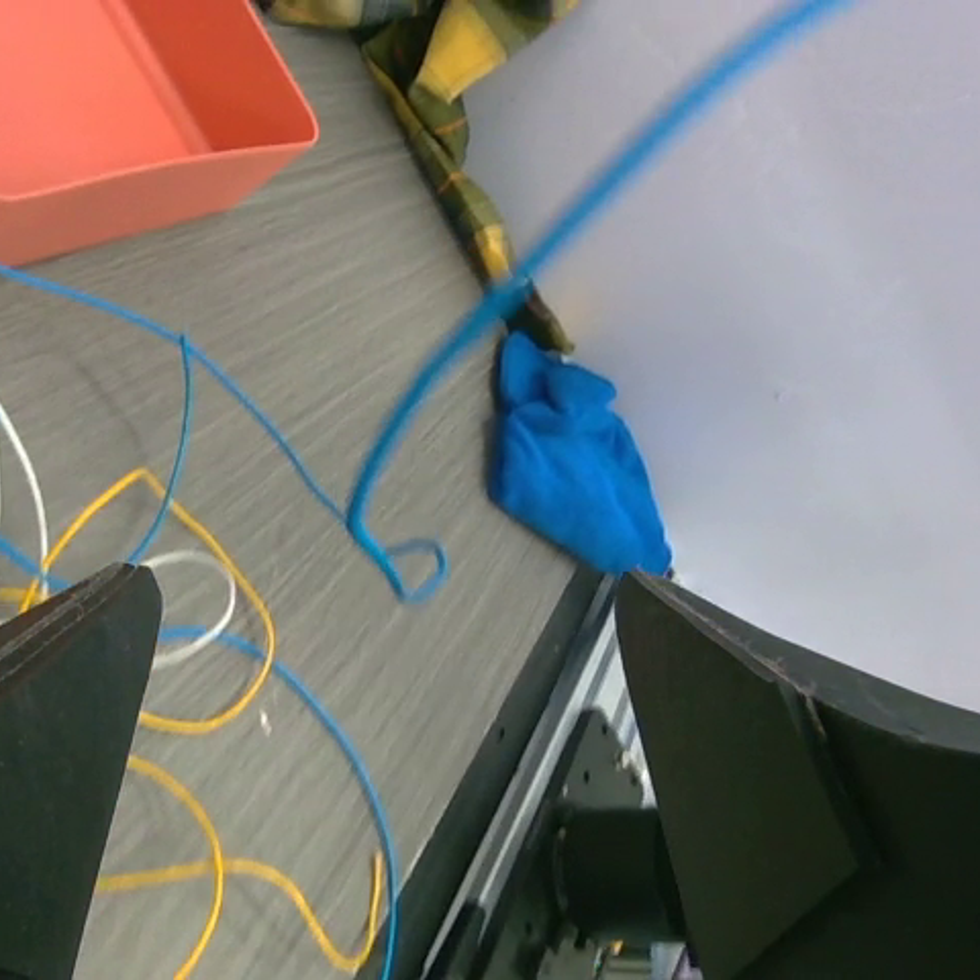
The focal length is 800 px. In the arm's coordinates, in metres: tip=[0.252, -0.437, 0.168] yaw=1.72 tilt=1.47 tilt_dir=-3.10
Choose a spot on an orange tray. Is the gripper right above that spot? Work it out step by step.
Orange tray: pixel (15, 131)
Spot straight below the gripper: (18, 734)
Error right in the image ≈ -0.061 m
Error up in the image ≈ 0.209 m
Image right, in the arm's axes = (cos(yaw), sin(yaw)) = (cos(1.72), sin(1.72)) = (-0.149, 0.989)
Image up, in the arm's axes = (-sin(yaw), cos(yaw)) = (-0.989, -0.149)
Move = error right · image right + error up · image up = -0.061 · (-0.149, 0.989) + 0.209 · (-0.989, -0.149) = (-0.198, -0.091) m
Goal = tip + move = (0.252, -0.437) + (-0.198, -0.091) = (0.054, -0.528) m
Length of the move = √((-0.198)² + (-0.091)²) = 0.218 m
Lined up (within 0.02 m)? 0.218 ≥ 0.02, so no
